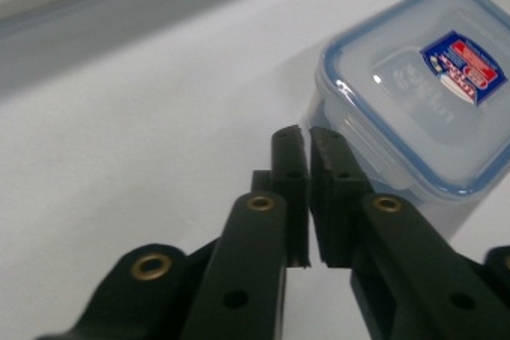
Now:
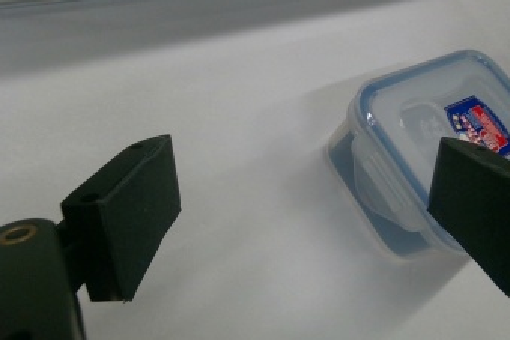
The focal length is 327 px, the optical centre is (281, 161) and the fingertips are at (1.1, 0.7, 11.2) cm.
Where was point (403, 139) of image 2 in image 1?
[378, 94]
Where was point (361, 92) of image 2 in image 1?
[325, 53]
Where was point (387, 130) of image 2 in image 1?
[358, 87]
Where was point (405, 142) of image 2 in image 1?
[380, 97]
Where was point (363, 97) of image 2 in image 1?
[327, 58]
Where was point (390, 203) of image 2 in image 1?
[373, 165]
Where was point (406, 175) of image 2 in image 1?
[385, 132]
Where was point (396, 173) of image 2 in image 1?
[374, 132]
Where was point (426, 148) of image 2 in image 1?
[404, 99]
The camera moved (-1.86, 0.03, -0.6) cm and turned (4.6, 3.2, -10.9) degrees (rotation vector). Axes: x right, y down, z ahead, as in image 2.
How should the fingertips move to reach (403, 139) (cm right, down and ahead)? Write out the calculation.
In image 1: (378, 94)
Lens distortion: small
Corrected for the turn = (378, 94) rotated by (-4.6, -3.2, 10.9) degrees = (366, 139)
Shift in x = 366 − 403 = -37 px
Pixels from centre = 366 − 281 = 85 px
Depth = (focal length × move right − pixels from centre × move ahead) / shift = (327 × (-1.86) − 85 × (-0.6)) / (-37) = (-608.22 − (-51)) / (-37) = -557.22 / (-37) = 15.1 cm
Right of the camera = (x − centre x) × depth / focal length = (403 − 281) × 15.1 / 327 = 5.6 cm
Down from the camera = (y − centre y) × depth / focal length = (139 − 161) × 15.1 / 327 = -1.0 cm
From the fingertips = (right, down, depth) − fingertips = (5.6, -1.0, 15.1) − (1.1, 0.7, 11.2) = (4.5, -1.7, 3.9) cm
If I closed now, would that point be between the fingertips? no
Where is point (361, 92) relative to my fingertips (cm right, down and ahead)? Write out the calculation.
In image 1: (325, 53)
Lens distortion: small
Corrected for the turn = (325, 53) rotated by (-4.6, -3.2, 10.9) degrees = (322, 90)
Shift in x = 322 − 361 = -39 px
Pixels from centre = 322 − 281 = 41 px
Depth = (focal length × move right − pixels from centre × move ahead) / shift = (327 × (-1.86) − 41 × (-0.6)) / (-39) = (-608.22 − (-24.6)) / (-39) = -583.62 / (-39) = 15.0 cm
Right of the camera = (x − centre x) × depth / focal length = (361 − 281) × 15.0 / 327 = 3.7 cm
Down from the camera = (y − centre y) × depth / focal length = (92 − 161) × 15.0 / 327 = -3.2 cm
From the fingertips = (right, down, depth) − fingertips = (3.7, -3.2, 15.0) − (1.1, 0.7, 11.2) = (2.6, -3.9, 3.8) cm
If I closed now, would that point be between the fingertips? no
